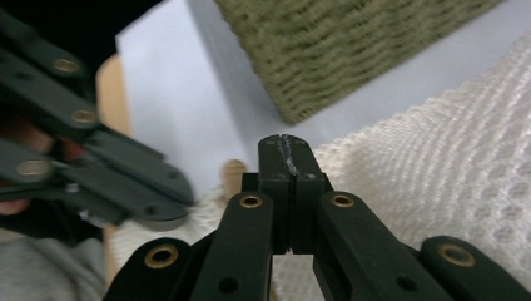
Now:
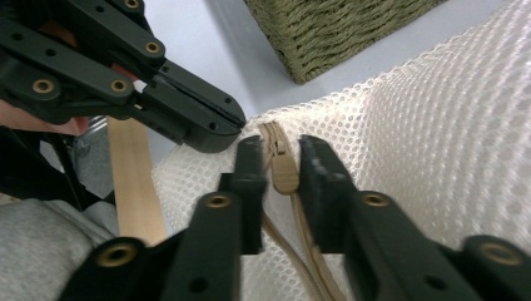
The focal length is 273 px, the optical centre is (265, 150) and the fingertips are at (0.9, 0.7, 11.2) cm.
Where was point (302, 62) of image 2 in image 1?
[290, 105]
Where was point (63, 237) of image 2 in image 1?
[46, 283]
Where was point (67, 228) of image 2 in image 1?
[51, 273]
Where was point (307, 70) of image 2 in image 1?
[297, 112]
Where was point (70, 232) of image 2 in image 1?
[55, 277]
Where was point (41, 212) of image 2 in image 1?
[27, 255]
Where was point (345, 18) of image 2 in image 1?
[333, 61]
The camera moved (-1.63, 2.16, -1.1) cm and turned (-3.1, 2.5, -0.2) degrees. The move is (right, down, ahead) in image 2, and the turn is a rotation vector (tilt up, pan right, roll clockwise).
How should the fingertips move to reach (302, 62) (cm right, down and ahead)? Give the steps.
In image 1: (290, 105)
Lens distortion: small
With the camera's turn undone = (290, 105) rotated by (3.1, -2.5, 0.2) degrees = (278, 90)
Shift in y = 90 - 62 = 28 px
Pixels from centre = 90 - 150 = -60 px
Depth = (focal length * move down - pixels from centre * move ahead) / shift = (273 * 2.16 - (-60) * (-1.1)) / 28 = (589.68 - 66) / 28 = 523.68 / 28 = 18.7 cm
Right of the camera = (x - centre x) * depth / focal length = (302 - 265) * 18.7 / 273 = 2.5 cm
Down from the camera = (y - centre y) * depth / focal length = (62 - 150) * 18.7 / 273 = -6.0 cm
From the fingertips = (right, down, depth) - fingertips = (2.5, -6.0, 18.7) - (0.9, 0.7, 11.2) = (1.6, -6.7, 7.5) cm
Between the fingers? no
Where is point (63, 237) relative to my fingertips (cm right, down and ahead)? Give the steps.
In image 1: (46, 283)
Lens distortion: small
With the camera's turn undone = (46, 283) rotated by (3.1, -2.5, 0.2) degrees = (31, 269)
Shift in x = 31 - 63 = -32 px
Pixels from centre = 31 - 265 = -234 px
Depth = (focal length * move right - pixels from centre * move ahead) / shift = (273 * (-1.63) - (-234) * (-1.1)) / (-32) = (-444.99 - 257.4) / (-32) = -702.39 / (-32) = 21.9 cm
Right of the camera ≈ -16.4 cm
Down from the camera ≈ 7.1 cm
From the fingertips = (right, down, depth) - fingertips = (-16.4, 7.1, 21.9) - (0.9, 0.7, 11.2) = (-17.3, 6.4, 10.7) cm
Between the fingers? no
